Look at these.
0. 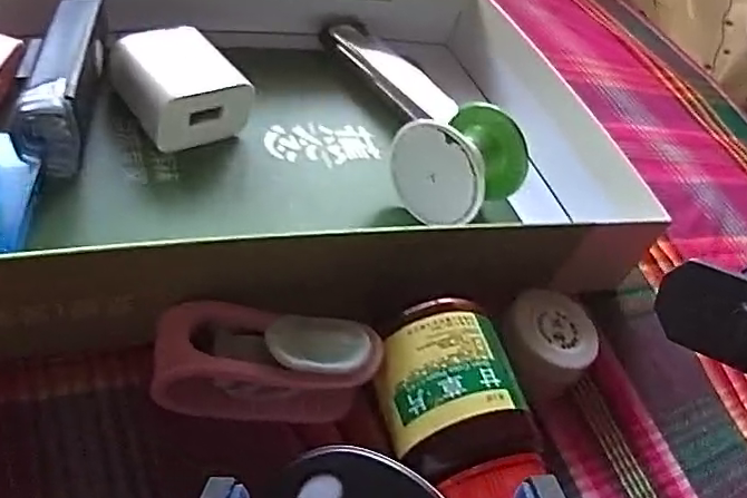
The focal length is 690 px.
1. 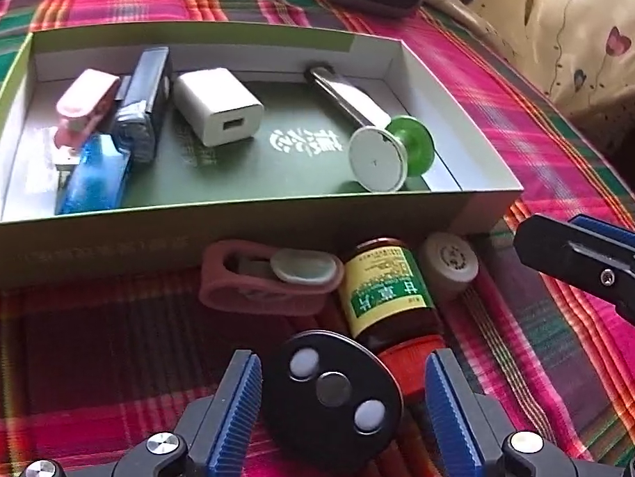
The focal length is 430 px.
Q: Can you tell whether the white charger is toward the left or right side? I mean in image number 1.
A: left
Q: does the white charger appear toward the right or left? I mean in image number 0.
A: left
